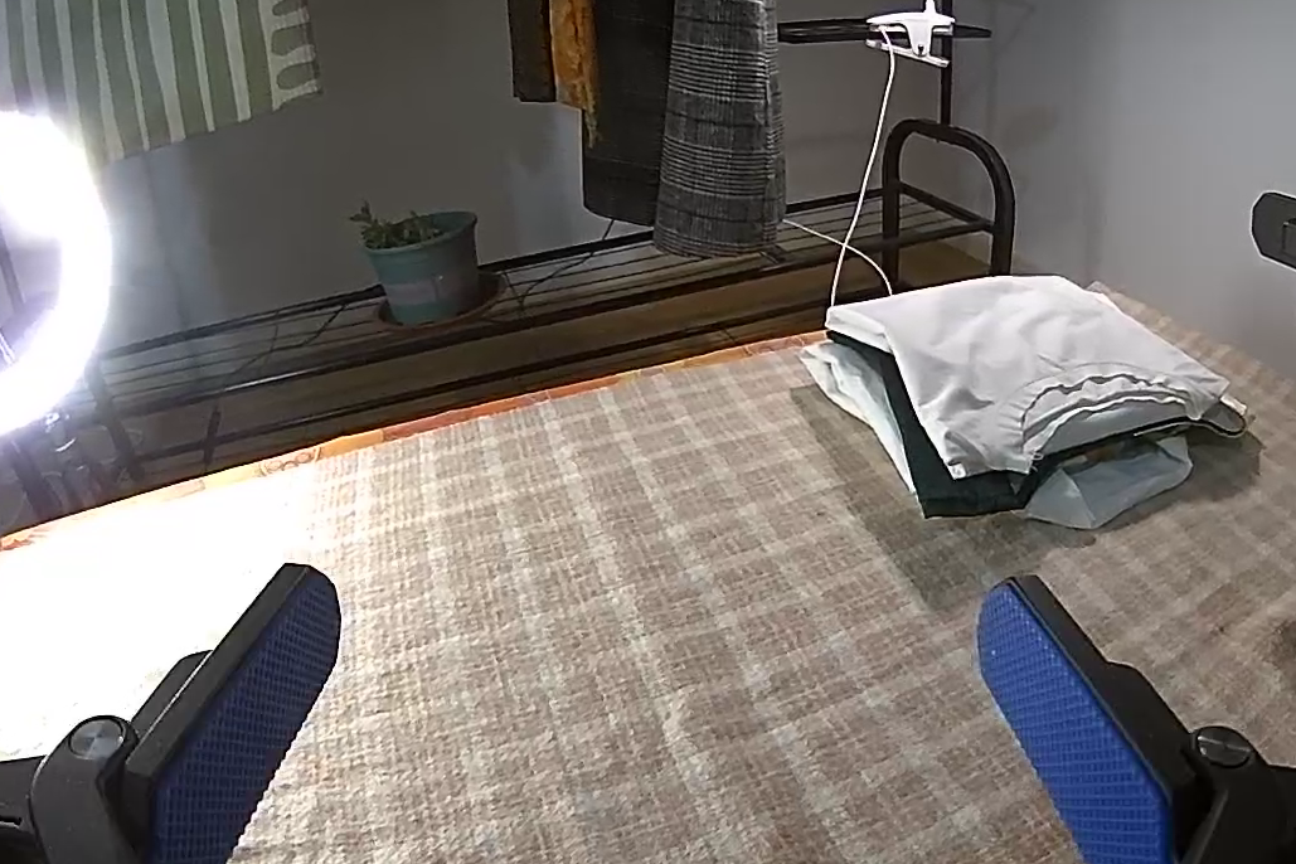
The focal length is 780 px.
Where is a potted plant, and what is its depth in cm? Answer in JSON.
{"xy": [421, 256], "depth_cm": 93.0}
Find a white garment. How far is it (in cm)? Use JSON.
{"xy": [1015, 370], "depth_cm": 49.5}
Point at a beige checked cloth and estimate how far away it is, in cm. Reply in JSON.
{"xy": [651, 780], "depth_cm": 31.3}
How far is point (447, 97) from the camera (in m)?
1.381
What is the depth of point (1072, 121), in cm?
129.5
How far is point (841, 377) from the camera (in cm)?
54.5
